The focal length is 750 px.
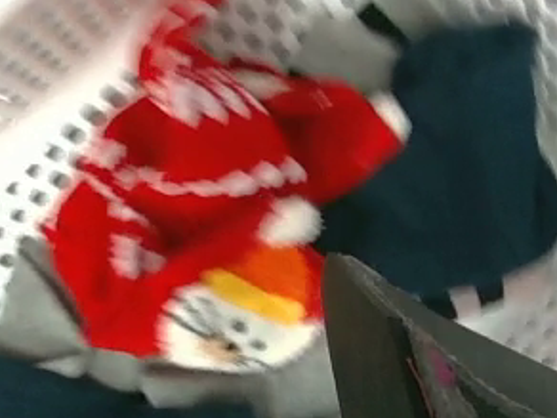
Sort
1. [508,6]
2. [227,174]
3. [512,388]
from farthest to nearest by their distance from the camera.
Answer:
[508,6], [227,174], [512,388]

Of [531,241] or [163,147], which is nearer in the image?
[163,147]

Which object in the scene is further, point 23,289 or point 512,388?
point 23,289

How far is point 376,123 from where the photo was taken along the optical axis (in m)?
0.287

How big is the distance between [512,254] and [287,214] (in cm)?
9.4

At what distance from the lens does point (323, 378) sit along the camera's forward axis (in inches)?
11.87

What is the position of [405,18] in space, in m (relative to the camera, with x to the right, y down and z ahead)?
(0.051, -0.079, 0.313)

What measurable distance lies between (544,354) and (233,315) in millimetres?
123

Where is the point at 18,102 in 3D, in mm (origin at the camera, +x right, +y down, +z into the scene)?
(-107, -44, 295)

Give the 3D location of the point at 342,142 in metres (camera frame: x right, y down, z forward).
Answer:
(0.023, -0.025, 0.285)

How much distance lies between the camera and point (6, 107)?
289mm

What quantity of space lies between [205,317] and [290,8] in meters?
0.146

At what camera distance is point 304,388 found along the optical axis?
0.989 feet

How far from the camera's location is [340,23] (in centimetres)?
31.6

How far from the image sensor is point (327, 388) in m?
0.302

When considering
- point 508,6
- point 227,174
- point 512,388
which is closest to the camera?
point 512,388

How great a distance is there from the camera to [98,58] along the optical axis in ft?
1.020

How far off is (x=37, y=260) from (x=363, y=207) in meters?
0.139

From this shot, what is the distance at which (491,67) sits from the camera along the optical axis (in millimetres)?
274

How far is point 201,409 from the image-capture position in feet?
0.938

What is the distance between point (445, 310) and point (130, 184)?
5.42 inches

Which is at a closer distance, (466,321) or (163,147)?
(163,147)

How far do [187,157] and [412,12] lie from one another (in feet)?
0.428
